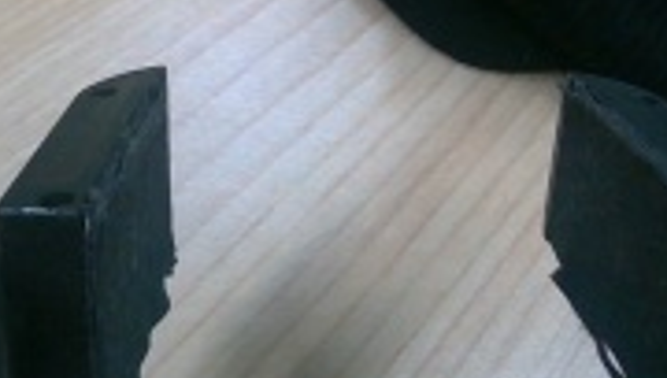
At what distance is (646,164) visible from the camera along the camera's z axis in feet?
0.27

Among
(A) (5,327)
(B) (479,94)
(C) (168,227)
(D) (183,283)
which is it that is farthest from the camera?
(B) (479,94)

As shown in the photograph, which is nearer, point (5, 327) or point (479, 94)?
point (5, 327)

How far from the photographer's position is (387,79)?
0.537 feet

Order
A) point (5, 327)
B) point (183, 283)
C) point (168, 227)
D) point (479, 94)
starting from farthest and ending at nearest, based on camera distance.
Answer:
point (479, 94) → point (183, 283) → point (168, 227) → point (5, 327)

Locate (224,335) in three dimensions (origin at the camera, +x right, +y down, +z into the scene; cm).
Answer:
(-1.8, 2.4, 13.4)

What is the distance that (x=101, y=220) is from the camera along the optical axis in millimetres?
72

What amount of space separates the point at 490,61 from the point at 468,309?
0.181 ft

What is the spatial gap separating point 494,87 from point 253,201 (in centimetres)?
5.8

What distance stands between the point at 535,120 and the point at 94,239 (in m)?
0.12

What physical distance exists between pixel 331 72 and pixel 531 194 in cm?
4.6

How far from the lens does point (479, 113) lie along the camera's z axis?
0.16 metres

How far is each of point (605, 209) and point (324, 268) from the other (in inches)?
2.50

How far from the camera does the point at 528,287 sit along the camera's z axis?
0.487 feet

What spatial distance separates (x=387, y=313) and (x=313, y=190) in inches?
1.01

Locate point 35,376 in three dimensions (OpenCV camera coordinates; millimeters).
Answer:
(-27, 17, 73)

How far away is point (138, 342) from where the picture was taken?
0.09 m

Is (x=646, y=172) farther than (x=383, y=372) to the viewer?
No

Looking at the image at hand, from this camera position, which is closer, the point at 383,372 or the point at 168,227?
the point at 168,227

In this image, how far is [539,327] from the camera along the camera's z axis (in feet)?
0.48

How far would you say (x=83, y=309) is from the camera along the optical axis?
0.232 feet

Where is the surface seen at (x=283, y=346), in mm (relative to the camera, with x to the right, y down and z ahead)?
(-8, 25, 135)

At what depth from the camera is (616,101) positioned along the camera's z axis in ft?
0.30
